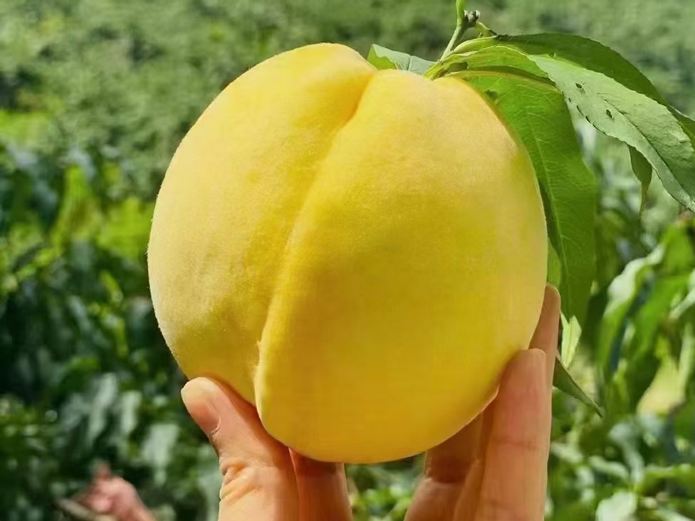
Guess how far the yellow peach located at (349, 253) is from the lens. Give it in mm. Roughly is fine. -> ~340 mm
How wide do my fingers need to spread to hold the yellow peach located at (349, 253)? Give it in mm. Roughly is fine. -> ~89 mm
